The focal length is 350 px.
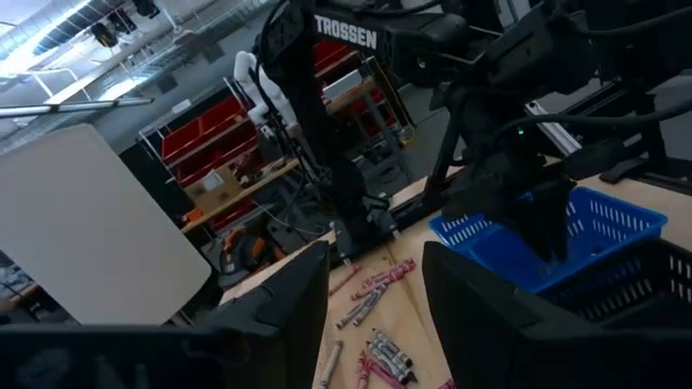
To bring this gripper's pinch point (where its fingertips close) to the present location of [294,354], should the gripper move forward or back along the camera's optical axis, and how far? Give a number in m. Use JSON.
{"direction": "back", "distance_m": 0.046}

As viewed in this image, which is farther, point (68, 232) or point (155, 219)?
point (155, 219)

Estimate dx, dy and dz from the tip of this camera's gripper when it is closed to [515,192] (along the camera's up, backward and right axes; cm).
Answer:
(2.3, -22.1, 14.8)

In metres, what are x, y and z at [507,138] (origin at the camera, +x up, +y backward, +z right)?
(0.056, -0.334, 0.152)

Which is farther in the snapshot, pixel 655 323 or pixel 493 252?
pixel 493 252

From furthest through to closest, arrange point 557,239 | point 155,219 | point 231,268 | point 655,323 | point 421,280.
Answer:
point 231,268
point 421,280
point 155,219
point 557,239
point 655,323

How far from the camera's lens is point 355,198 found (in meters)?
0.649

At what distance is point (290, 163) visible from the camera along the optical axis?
278.8 cm

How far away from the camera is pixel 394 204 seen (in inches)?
29.57

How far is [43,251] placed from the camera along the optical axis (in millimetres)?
389

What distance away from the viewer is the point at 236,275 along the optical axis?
2.214 metres

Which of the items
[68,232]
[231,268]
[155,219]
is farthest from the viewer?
[231,268]

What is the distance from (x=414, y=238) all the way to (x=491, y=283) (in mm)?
558

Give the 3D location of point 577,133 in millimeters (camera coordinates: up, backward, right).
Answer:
(115, -626, 414)

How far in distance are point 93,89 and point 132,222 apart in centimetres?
489.2

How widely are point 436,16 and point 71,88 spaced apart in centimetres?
504.4

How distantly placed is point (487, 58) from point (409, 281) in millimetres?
326

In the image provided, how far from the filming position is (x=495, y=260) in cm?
43.1

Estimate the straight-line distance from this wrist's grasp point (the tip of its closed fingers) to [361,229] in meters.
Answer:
0.559

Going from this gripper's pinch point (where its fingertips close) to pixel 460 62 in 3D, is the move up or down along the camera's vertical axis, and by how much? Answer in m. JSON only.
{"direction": "up", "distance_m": 0.146}

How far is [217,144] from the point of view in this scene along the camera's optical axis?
361.6 cm

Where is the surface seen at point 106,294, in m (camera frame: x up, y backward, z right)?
(-0.115, -0.409, -0.285)

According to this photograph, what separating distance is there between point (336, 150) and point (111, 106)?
486.0 centimetres

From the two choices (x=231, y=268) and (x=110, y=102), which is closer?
(x=231, y=268)

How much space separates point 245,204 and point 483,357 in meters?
3.579

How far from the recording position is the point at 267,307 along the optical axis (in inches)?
2.52

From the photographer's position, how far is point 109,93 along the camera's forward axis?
4272mm
